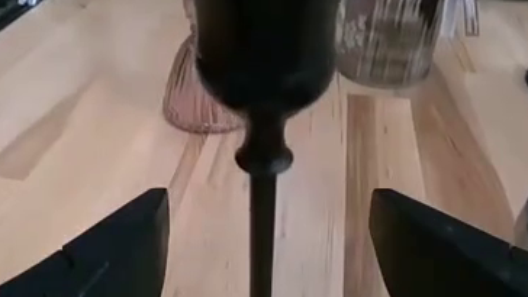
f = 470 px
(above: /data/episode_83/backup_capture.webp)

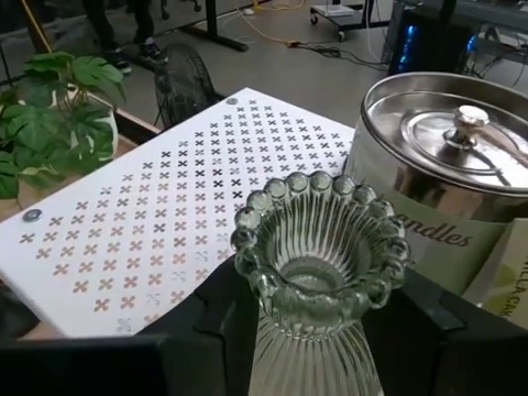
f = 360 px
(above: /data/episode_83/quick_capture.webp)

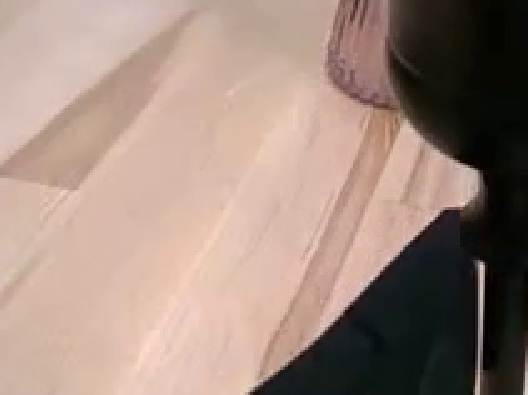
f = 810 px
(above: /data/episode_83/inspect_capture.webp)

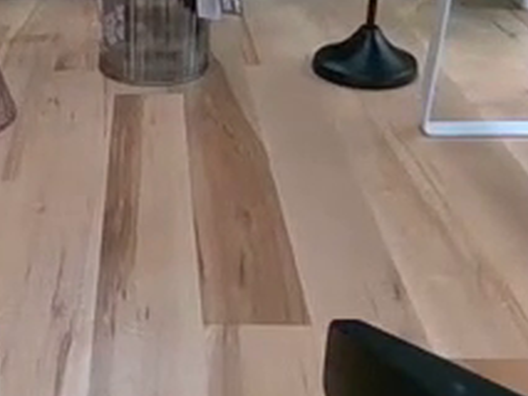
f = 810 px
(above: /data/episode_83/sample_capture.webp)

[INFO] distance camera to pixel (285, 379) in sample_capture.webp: 31.2 cm
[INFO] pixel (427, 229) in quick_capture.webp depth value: 10.4 cm
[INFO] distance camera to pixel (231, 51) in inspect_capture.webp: 33.3 cm
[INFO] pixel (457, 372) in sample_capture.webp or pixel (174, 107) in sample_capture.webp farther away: Pixel (174, 107) in sample_capture.webp
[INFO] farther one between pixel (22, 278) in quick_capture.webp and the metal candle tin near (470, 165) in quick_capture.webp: Pixel (22, 278) in quick_capture.webp
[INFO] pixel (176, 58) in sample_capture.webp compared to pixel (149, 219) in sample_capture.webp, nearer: Pixel (149, 219) in sample_capture.webp
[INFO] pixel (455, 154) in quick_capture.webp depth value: 10.7 cm
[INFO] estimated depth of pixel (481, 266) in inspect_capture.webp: 9.1 cm
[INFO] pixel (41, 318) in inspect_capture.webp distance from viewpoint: 24.9 cm
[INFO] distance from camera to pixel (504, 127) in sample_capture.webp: 50.7 cm
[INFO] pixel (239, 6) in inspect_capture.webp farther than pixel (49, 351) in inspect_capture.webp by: 11.9 cm
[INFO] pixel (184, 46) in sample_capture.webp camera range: 52.7 cm
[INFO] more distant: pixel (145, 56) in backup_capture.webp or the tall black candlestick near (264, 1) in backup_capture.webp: Pixel (145, 56) in backup_capture.webp
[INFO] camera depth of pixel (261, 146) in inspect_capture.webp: 28.9 cm
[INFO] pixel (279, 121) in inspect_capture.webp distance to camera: 29.8 cm
